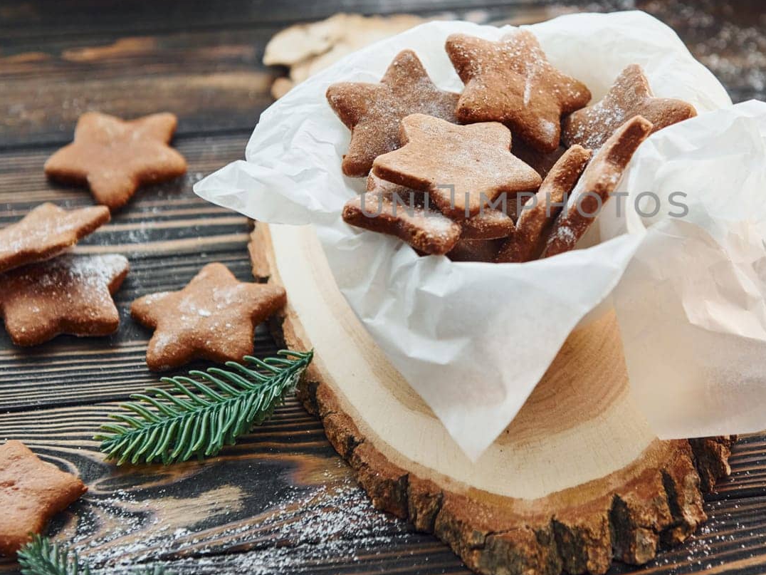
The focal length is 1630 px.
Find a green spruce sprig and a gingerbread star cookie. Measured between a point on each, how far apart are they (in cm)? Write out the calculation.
Green spruce sprig: pixel (200, 410), depth ≈ 58.1 cm
Gingerbread star cookie: pixel (53, 297), depth ≈ 62.0 cm
Difference across the image ≈ 7.4 cm
Depth difference = 62.0 − 58.1 = 3.9 cm
Straight-line distance = √(difference across the image² + depth difference²) = √(7.4² + 3.9²) = 8.4 cm
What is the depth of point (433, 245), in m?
0.54
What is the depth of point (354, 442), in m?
0.57
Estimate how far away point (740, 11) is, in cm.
77.9
